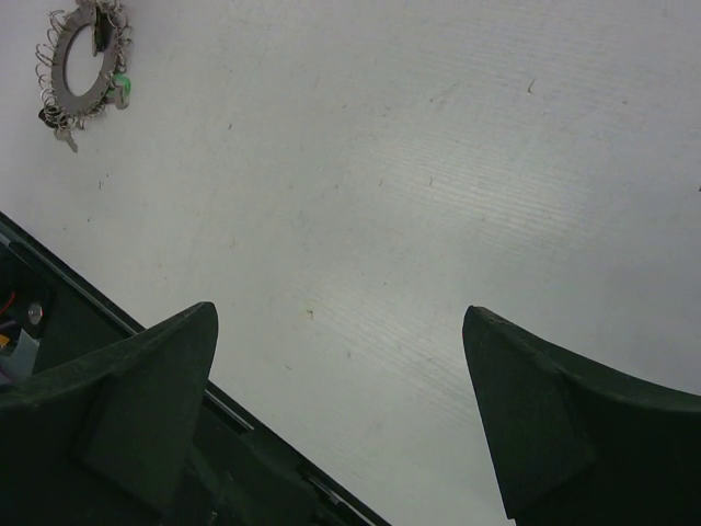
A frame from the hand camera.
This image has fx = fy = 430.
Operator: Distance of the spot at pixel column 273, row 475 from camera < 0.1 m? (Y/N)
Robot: N
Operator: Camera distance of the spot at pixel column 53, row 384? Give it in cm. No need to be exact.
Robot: 8 cm
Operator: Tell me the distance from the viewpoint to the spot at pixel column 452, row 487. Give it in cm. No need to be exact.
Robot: 29 cm
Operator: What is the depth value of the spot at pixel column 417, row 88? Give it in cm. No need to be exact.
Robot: 31 cm
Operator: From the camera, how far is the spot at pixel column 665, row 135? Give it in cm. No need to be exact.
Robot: 24 cm
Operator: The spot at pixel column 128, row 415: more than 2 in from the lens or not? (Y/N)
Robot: Y
